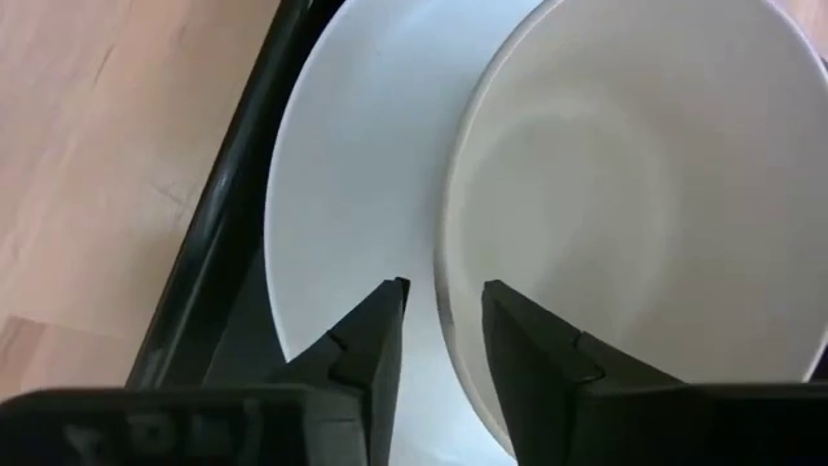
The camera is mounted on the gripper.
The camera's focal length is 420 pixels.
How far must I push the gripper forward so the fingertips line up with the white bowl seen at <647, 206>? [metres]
about 0.080 metres

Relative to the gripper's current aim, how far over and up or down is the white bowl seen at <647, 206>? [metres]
0.092 metres right, 0.002 metres up

